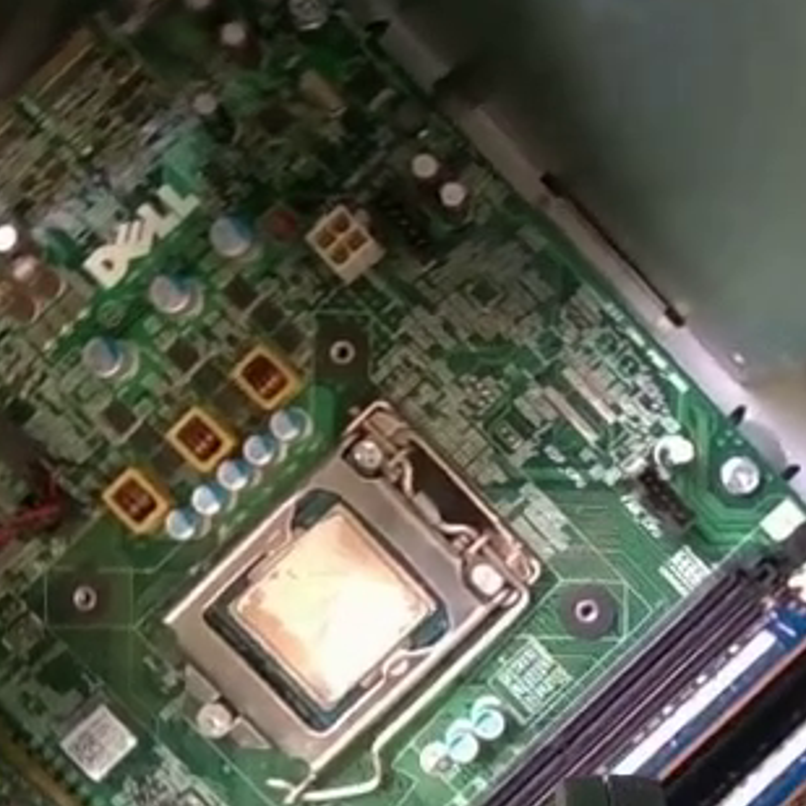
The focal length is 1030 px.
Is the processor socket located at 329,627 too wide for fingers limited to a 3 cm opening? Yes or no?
yes
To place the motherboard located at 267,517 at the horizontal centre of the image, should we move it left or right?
right
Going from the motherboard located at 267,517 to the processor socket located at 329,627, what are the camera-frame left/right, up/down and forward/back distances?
1.3 cm right, then 2.3 cm down, then 0.1 cm forward
